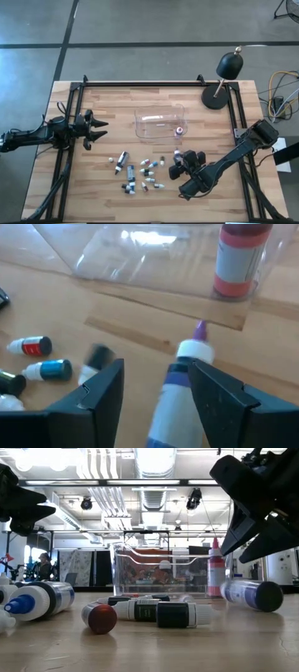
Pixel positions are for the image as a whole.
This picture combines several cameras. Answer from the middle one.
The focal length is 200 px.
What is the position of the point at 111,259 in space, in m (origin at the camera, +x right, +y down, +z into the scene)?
(-0.051, -0.102, 0.267)

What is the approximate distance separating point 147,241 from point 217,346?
0.575 ft

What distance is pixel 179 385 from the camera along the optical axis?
144mm

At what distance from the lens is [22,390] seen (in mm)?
195

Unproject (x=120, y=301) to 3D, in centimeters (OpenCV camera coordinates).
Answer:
(-3.3, -3.9, 22.8)

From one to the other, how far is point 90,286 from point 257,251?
0.181 m

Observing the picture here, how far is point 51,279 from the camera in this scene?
0.270m

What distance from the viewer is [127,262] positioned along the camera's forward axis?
25.8 centimetres

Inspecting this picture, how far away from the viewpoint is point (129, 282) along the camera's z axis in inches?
9.45

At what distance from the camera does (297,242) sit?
0.734 feet

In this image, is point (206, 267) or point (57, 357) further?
point (206, 267)

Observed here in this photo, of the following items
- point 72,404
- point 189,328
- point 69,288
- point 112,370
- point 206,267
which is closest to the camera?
point 72,404

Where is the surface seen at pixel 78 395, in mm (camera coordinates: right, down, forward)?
(-23, 20, 66)

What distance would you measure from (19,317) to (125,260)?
15.2 cm

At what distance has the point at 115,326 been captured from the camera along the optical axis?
213mm

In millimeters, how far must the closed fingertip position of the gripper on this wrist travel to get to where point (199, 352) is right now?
62

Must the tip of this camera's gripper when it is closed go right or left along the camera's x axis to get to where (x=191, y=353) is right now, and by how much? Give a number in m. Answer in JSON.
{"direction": "right", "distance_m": 0.027}

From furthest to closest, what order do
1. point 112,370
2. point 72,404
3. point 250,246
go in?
point 250,246 > point 112,370 > point 72,404

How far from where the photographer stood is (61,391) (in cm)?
18.8

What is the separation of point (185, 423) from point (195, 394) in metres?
0.044

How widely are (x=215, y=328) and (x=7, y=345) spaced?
230mm

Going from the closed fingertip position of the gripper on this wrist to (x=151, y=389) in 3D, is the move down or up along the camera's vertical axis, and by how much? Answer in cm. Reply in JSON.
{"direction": "down", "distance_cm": 2.8}

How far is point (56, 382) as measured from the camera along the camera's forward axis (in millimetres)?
193

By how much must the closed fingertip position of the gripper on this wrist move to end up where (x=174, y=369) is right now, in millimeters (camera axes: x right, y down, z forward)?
(13, 7, 45)

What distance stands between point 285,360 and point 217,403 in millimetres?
123

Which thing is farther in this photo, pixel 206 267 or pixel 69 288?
pixel 69 288

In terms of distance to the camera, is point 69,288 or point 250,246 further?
point 69,288
